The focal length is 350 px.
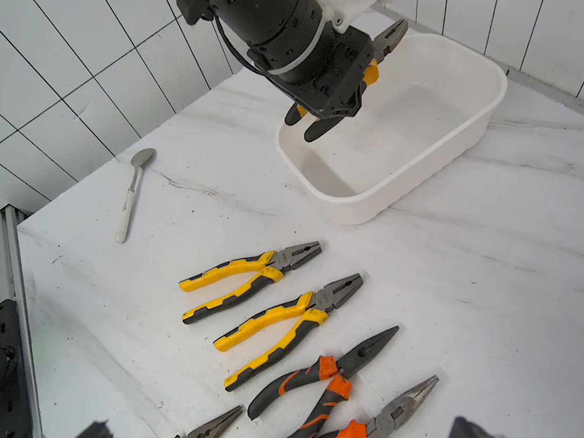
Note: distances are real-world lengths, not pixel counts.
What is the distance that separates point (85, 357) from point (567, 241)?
54.8 centimetres

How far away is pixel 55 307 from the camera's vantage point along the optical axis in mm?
472

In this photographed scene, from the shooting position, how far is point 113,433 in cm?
35.9

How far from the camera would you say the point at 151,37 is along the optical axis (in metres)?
0.603

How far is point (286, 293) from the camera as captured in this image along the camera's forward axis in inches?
15.55

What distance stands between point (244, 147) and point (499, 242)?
0.361 metres

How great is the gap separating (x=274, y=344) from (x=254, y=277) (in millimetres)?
74

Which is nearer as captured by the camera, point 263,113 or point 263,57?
point 263,57

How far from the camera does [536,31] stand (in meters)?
0.456

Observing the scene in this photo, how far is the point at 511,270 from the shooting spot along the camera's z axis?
34.6 centimetres

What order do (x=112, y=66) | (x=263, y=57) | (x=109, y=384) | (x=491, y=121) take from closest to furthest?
(x=263, y=57) → (x=109, y=384) → (x=491, y=121) → (x=112, y=66)

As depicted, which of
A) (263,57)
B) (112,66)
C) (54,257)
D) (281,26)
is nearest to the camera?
(281,26)

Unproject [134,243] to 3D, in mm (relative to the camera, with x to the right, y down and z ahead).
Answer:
(-228, 34, 497)

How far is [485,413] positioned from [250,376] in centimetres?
21.3

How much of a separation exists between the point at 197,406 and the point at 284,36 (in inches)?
13.03

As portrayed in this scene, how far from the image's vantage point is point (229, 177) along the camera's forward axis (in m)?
0.517

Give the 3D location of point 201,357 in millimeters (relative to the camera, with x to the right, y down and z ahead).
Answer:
(-102, 145, 380)

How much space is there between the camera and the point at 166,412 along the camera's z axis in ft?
1.168

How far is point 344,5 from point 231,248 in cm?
28.2

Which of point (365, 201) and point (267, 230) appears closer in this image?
point (365, 201)

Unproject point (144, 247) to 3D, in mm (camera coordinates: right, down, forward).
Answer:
(-209, 38, 487)

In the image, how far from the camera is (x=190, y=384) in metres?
0.366

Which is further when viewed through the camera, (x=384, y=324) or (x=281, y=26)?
(x=384, y=324)
